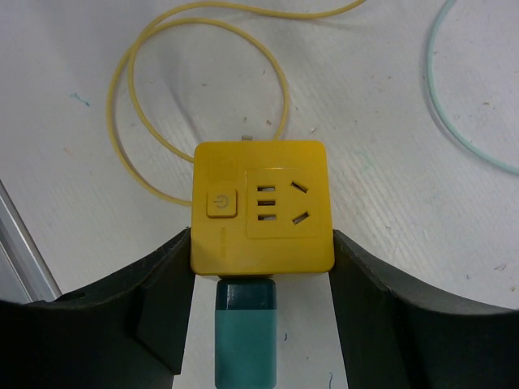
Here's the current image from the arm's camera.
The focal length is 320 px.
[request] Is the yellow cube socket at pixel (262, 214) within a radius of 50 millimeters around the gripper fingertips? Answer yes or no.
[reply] Yes
